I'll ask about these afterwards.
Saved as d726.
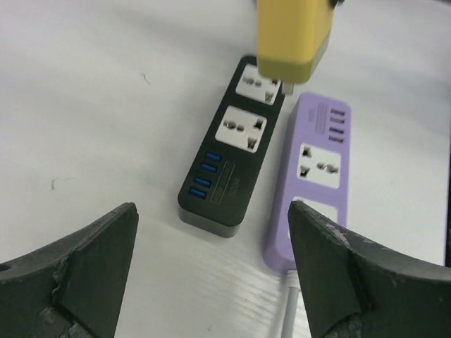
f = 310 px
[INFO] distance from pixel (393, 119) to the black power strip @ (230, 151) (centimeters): 19.7
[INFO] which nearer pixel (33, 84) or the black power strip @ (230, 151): black power strip @ (230, 151)
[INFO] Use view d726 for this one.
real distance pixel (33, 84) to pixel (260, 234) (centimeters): 25.2
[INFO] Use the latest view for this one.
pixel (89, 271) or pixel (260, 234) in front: pixel (89, 271)
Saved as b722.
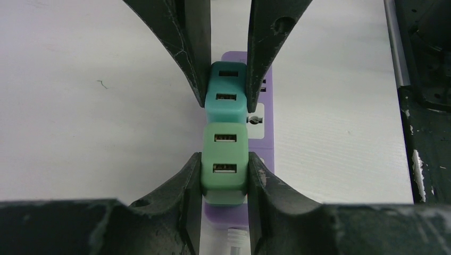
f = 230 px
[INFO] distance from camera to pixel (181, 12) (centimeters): 9.2
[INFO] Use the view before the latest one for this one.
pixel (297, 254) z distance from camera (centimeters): 13.5
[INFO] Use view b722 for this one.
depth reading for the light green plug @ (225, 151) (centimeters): 12.4
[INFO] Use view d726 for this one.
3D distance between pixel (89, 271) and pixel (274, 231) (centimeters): 14.4
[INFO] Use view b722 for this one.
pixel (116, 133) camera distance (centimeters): 21.5
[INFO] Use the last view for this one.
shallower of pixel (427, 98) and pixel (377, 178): pixel (377, 178)
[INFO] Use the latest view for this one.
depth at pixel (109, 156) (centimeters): 20.3
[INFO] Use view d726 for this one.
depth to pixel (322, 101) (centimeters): 27.7
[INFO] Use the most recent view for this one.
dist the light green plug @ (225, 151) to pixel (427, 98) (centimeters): 23.0
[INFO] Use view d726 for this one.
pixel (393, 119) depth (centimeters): 32.1
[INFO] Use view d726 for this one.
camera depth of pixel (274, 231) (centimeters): 21.3
